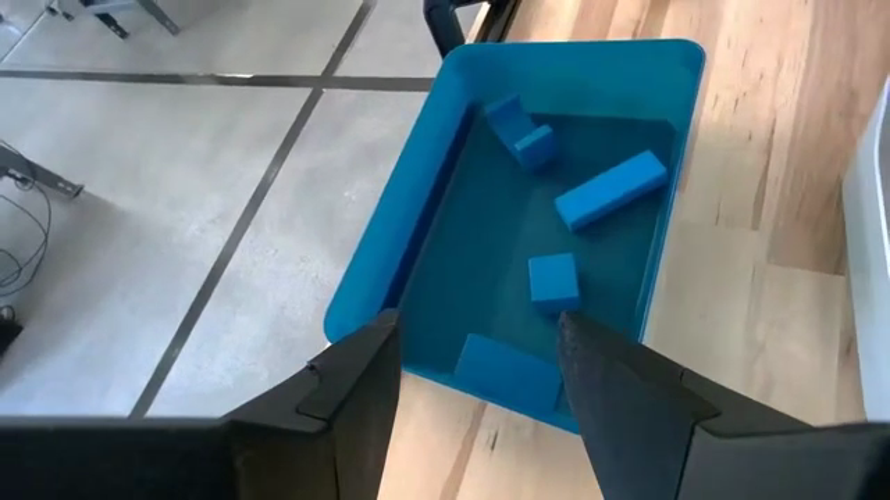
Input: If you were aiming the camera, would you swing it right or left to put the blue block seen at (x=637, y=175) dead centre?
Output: right
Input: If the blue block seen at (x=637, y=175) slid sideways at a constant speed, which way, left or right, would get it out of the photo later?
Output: left
